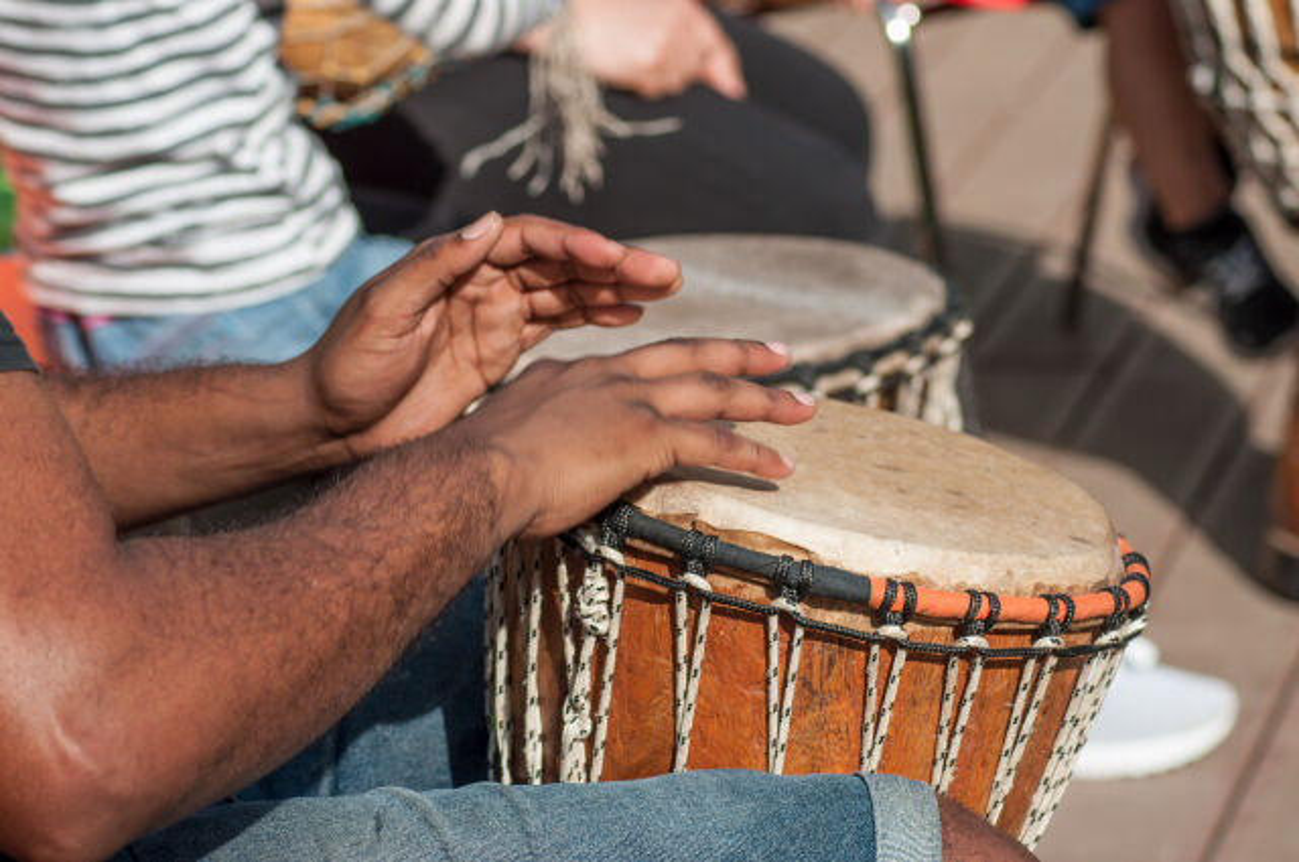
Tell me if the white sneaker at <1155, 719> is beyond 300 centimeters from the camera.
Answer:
nope
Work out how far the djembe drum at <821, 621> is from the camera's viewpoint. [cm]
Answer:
Maybe 115.6 centimeters.
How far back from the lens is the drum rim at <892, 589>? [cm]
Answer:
The camera is 114.2 centimeters from the drum rim at <892, 589>.
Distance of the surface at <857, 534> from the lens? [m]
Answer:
The surface at <857, 534> sits about 1.155 meters away.
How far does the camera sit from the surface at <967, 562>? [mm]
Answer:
Depth: 1157 millimeters.
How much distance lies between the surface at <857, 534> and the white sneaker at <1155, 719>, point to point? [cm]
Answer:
The distance is about 70.5 centimeters.
